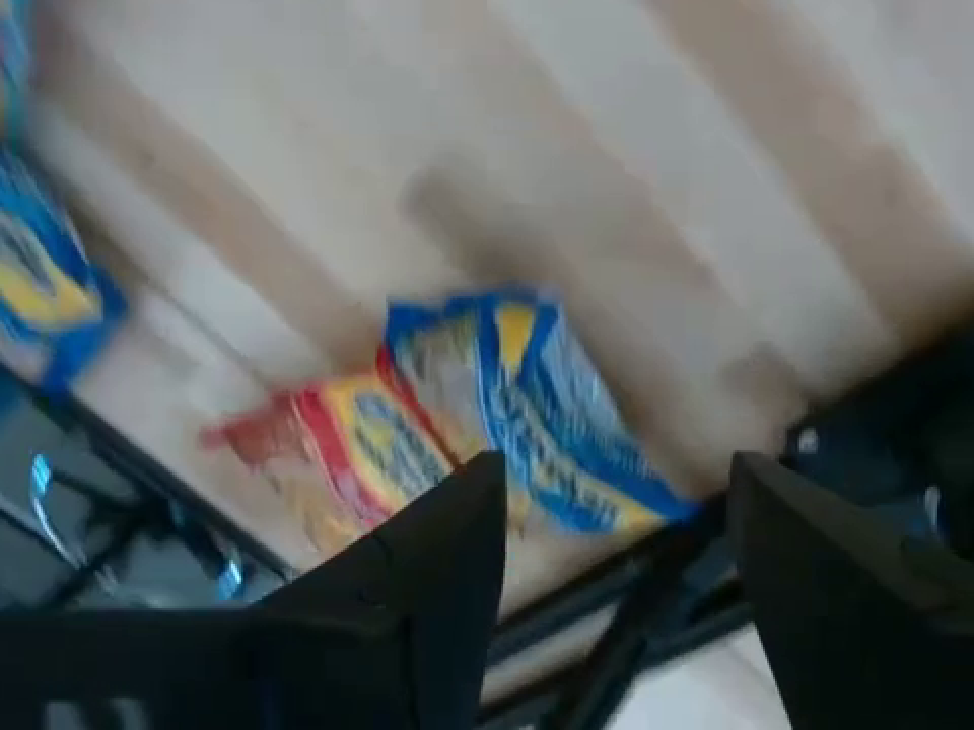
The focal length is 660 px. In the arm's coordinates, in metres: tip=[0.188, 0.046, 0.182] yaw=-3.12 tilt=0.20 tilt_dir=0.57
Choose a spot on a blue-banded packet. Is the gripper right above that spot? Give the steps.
Blue-banded packet: pixel (485, 353)
Where the gripper would land: (665, 213)
Error right in the image ≈ -0.068 m
Error up in the image ≈ -0.052 m
Image right, in the arm's axes = (cos(yaw), sin(yaw)) = (cos(-3.12), sin(-3.12)) = (-1.000, -0.022)
Image up, in the arm's axes = (-sin(yaw), cos(yaw)) = (0.022, -1.000)
Move = error right * image right + error up * image up = -0.068 * (-1.000, -0.022) + (-0.052) * (0.022, -1.000) = (0.067, 0.053) m
Goal = tip + move = (0.188, 0.046) + (0.067, 0.053) = (0.255, 0.099) m
Distance to move = sqrt(0.067^2 + 0.053^2) = 0.085 m
Lined up (within 0.02 m)? 0.085 >= 0.02, so no
